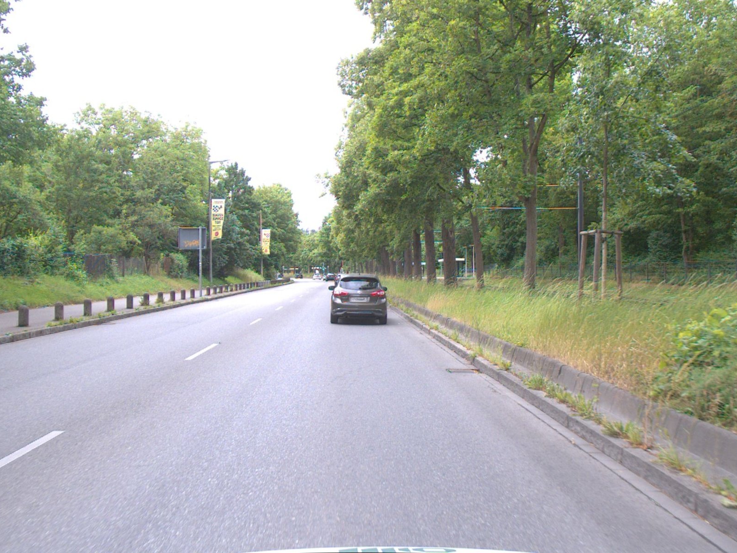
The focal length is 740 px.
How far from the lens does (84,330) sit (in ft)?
69.1

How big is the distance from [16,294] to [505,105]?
18964 millimetres

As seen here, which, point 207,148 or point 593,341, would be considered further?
point 207,148

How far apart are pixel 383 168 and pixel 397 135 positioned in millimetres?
1697

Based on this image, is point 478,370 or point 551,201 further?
point 551,201

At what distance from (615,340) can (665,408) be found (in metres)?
2.78

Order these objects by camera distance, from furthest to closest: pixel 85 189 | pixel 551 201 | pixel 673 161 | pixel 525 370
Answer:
pixel 551 201 → pixel 85 189 → pixel 673 161 → pixel 525 370

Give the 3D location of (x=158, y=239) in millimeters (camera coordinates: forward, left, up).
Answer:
(52149, 14800, 2497)

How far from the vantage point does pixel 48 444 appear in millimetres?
6443

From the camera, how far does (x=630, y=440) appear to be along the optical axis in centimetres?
643

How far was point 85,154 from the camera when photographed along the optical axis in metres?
49.0

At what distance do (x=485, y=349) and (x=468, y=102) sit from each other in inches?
401

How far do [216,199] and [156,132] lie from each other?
8804 mm

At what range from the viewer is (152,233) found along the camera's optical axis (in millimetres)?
52698

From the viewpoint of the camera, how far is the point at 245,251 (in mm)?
78444

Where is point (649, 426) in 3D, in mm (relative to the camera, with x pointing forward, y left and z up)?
(6356, -2386, -1217)

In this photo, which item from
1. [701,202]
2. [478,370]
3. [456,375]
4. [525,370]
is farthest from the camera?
[701,202]

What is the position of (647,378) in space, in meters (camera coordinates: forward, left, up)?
(7.61, -2.83, -0.98)

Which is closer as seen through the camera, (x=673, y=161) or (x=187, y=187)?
(x=673, y=161)

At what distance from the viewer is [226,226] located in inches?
2824

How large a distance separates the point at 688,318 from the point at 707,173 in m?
32.6

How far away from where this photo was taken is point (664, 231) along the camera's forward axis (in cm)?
4443

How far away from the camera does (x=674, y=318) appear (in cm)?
873
